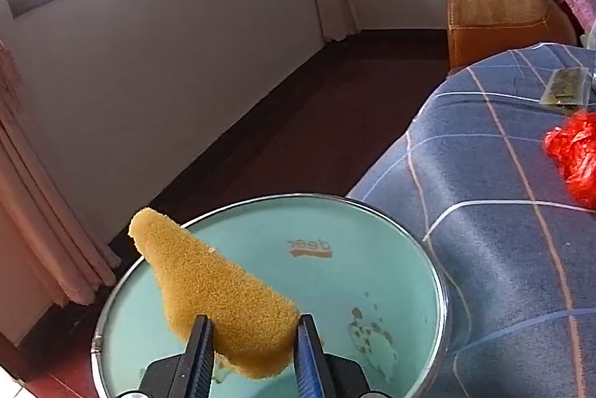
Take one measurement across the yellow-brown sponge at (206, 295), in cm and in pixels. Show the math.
Physical size ≈ 3.2 cm
Edge pixels: (179, 337), (230, 261)
Apparent size = √((230 − 179)² + (337 − 261)²) = 92 px
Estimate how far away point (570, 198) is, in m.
0.22
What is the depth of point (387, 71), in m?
2.08
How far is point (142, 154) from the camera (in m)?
1.30
